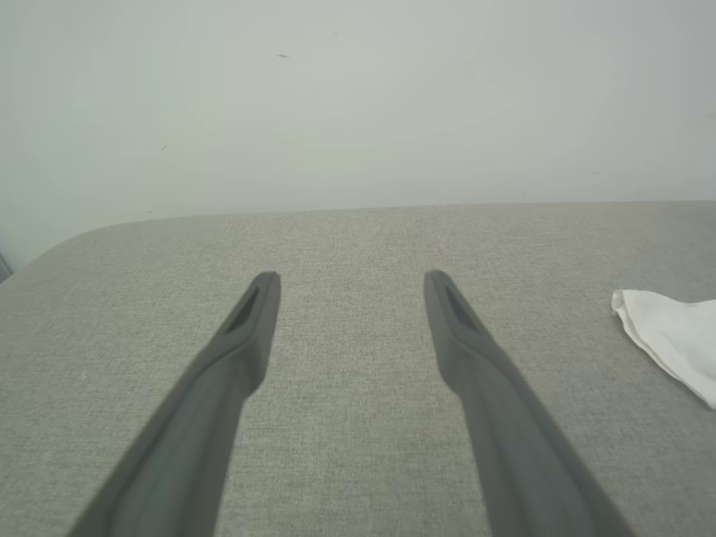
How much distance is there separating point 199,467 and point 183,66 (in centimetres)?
59.1

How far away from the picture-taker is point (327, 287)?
0.978ft

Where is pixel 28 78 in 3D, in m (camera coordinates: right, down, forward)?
(-0.489, -0.282, 0.517)

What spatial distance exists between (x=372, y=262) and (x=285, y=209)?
341 mm

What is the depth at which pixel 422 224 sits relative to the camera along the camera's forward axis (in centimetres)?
39.5

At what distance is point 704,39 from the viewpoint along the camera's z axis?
0.467 m

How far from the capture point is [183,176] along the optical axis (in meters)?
0.600

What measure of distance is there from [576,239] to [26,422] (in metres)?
0.446

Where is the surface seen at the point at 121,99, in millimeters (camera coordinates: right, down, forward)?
(-354, -253, 534)

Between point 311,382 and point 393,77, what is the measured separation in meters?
0.450

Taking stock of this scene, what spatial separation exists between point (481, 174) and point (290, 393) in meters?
0.493

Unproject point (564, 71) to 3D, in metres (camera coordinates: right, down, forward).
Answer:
(0.293, -0.280, 0.497)

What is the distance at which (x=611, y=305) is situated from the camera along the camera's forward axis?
26.1 centimetres

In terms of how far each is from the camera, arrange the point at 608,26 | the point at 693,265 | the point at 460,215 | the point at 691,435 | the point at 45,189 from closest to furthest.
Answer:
the point at 691,435 < the point at 693,265 < the point at 460,215 < the point at 608,26 < the point at 45,189

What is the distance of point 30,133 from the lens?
0.565 metres

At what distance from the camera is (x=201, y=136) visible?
562 millimetres

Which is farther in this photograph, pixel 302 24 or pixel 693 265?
pixel 302 24

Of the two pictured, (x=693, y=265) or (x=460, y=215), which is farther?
(x=460, y=215)

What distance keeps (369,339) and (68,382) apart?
19.9 centimetres

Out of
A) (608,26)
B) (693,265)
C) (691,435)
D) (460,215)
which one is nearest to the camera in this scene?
(691,435)

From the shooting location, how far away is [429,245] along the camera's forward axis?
0.350 metres

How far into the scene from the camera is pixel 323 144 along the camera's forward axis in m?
0.563

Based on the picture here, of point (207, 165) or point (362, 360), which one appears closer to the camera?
point (362, 360)
